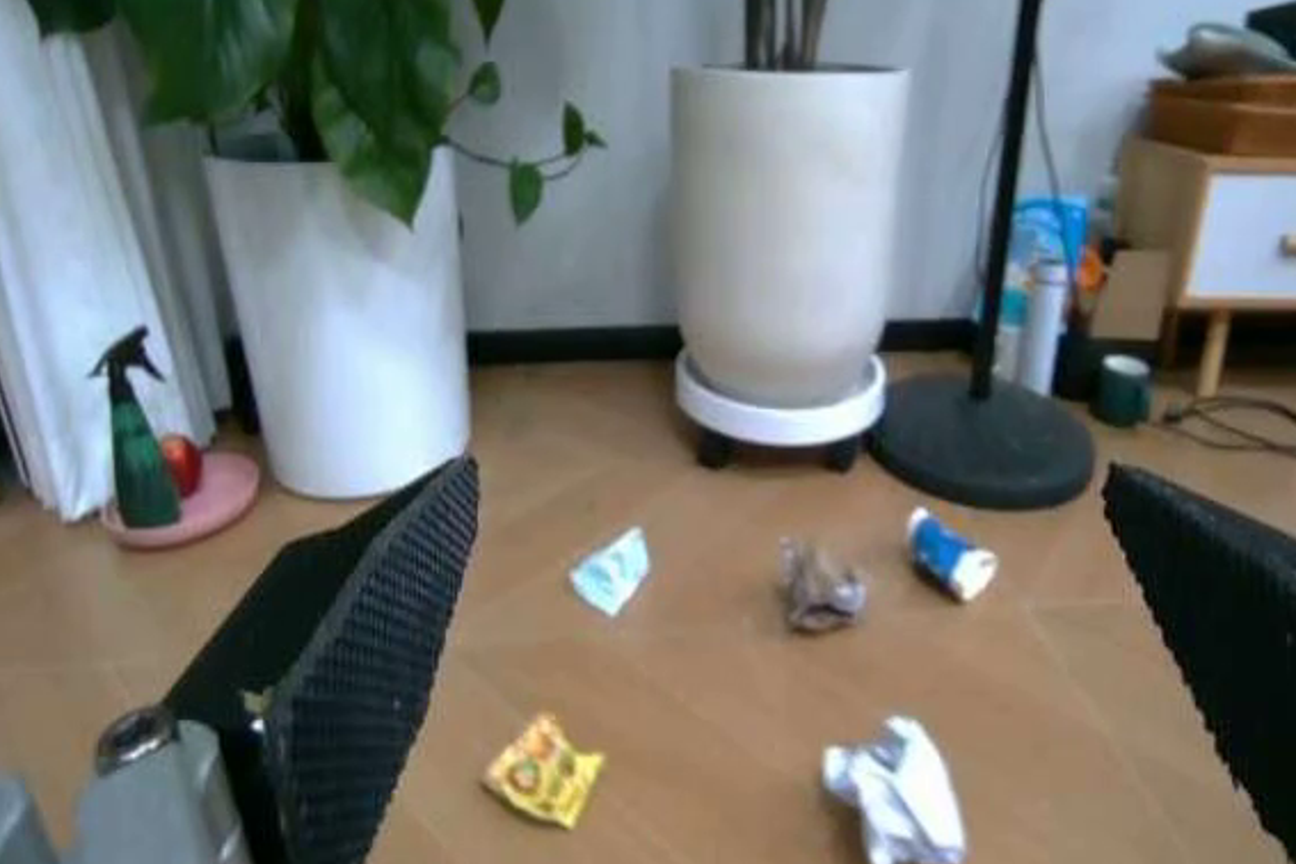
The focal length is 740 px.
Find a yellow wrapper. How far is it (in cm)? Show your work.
Position in the image: (540, 773)
Edge pixels: (511, 745), (583, 801)
Size in the image = √((583 - 511)² + (801 - 745)²) = 91 px
Physical size ≈ 10.1 cm
Distance from the camera = focal length · physical size / size in the image = 740 · 10.1 / 91 = 82.1 cm
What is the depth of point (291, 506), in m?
1.209
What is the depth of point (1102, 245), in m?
1.644
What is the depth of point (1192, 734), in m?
0.843
